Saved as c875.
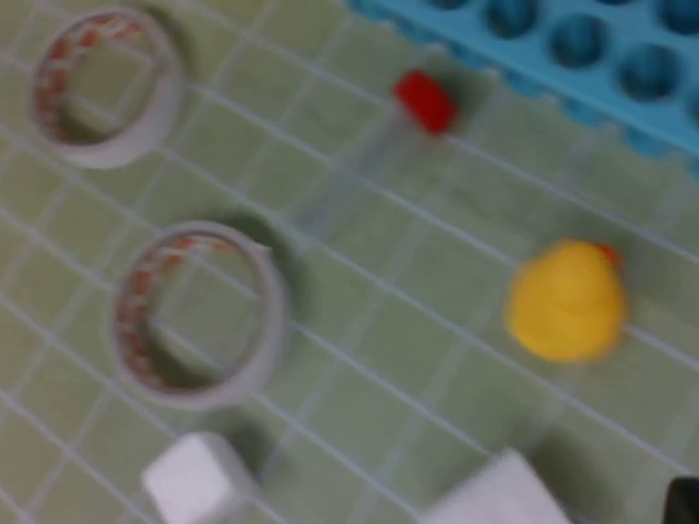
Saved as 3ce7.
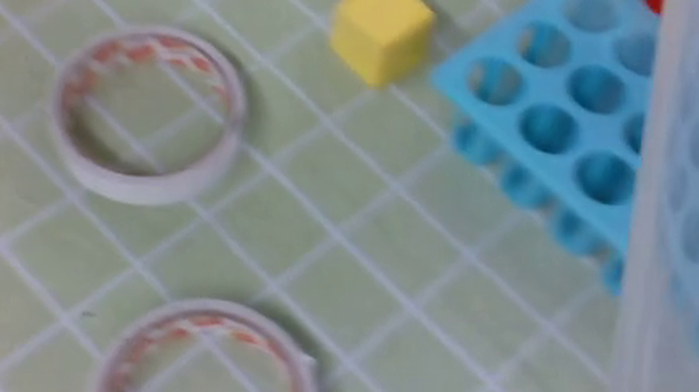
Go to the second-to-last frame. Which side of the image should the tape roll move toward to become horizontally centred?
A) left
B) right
B
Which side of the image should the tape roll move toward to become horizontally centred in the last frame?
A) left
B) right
B
